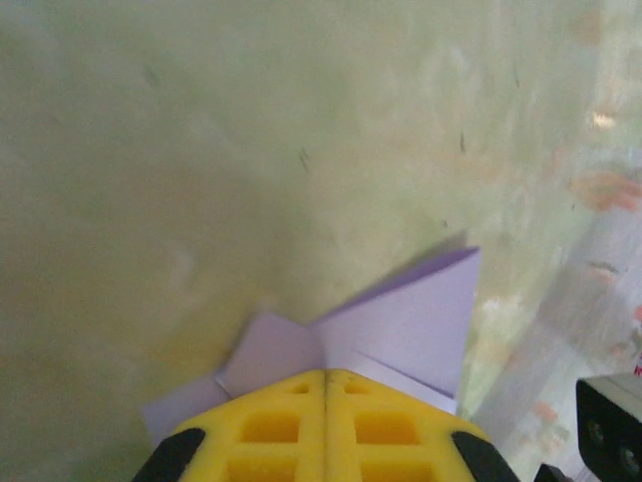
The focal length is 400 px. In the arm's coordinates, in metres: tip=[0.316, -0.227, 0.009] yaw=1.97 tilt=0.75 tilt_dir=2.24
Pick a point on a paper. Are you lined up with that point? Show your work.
Paper: at (399, 333)
Going straight down, the gripper lands at: (325, 364)
Error right in the image ≈ 0.027 m
Error up in the image ≈ -0.001 m
Image right, in the arm's axes = (cos(yaw), sin(yaw)) = (cos(1.97), sin(1.97)) = (-0.389, 0.921)
Image up, in the arm's axes = (-sin(yaw), cos(yaw)) = (-0.921, -0.389)
Move = error right × image right + error up × image up = 0.027 × (-0.389, 0.921) + (-0.001) × (-0.921, -0.389) = (-0.010, 0.025) m
Goal = tip + move = (0.316, -0.227) + (-0.010, 0.025) = (0.306, -0.202) m
Distance to move = √((-0.010)² + 0.025²) = 0.027 m
Lined up (within 0.02 m)? 0.027 ≥ 0.02, so no
